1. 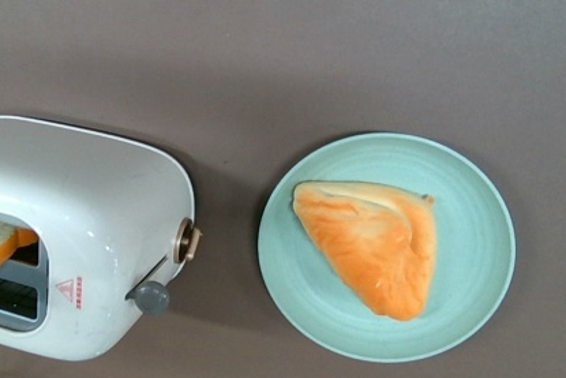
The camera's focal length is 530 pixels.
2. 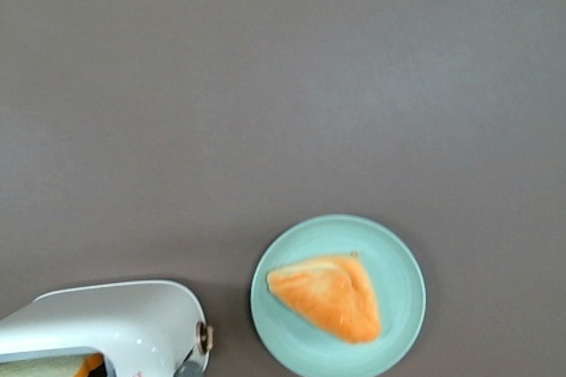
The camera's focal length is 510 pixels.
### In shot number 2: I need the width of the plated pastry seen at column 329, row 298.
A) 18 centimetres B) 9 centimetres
B

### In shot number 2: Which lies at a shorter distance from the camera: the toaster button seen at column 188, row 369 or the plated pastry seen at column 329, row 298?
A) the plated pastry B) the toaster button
B

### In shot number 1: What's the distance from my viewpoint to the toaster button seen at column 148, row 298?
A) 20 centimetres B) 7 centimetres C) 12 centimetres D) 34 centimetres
D

